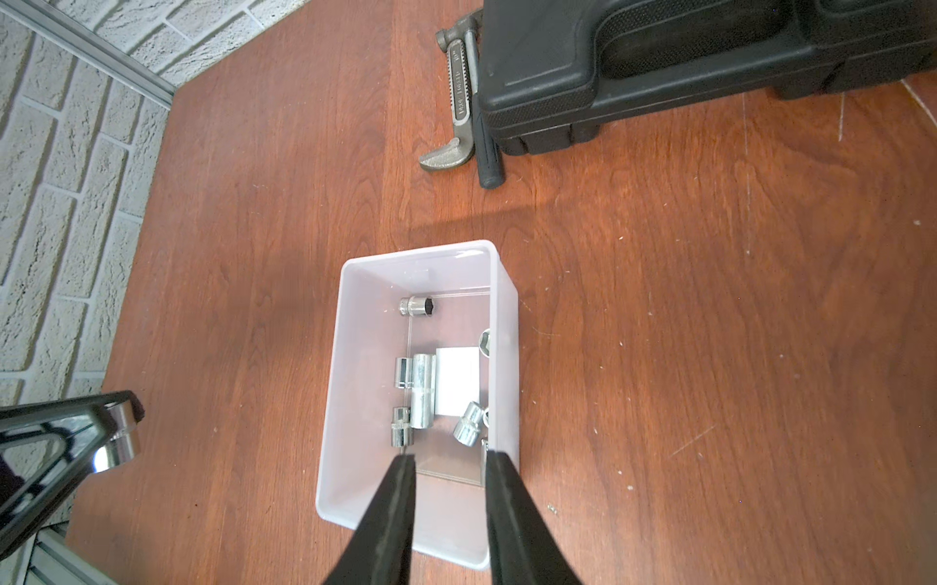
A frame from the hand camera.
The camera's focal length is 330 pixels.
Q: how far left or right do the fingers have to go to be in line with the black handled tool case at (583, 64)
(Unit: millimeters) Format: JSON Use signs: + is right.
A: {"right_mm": 71}
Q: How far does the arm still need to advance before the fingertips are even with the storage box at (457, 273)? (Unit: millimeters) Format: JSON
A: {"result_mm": 139}
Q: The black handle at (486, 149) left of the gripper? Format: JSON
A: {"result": false}
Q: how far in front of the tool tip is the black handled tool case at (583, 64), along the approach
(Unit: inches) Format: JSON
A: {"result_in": 6.1}
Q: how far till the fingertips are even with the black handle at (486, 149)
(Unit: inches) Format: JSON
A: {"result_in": 8.6}
